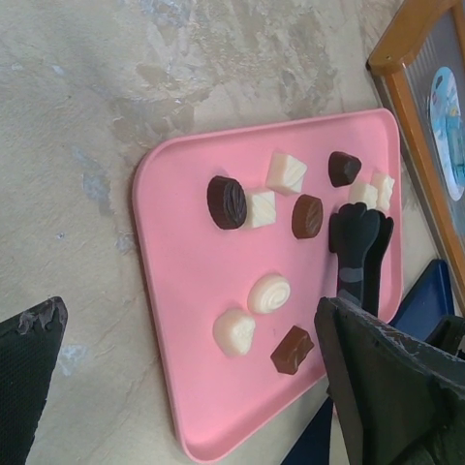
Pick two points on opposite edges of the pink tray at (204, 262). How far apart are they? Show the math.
Real size: about 22.0 cm
Edge pixels: (259, 126), (298, 396)
Apparent size = sqrt((298 - 259)^2 + (396 - 126)^2) = 273 px
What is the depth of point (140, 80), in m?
0.233
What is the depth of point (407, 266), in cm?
49.1
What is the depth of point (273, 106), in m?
0.307
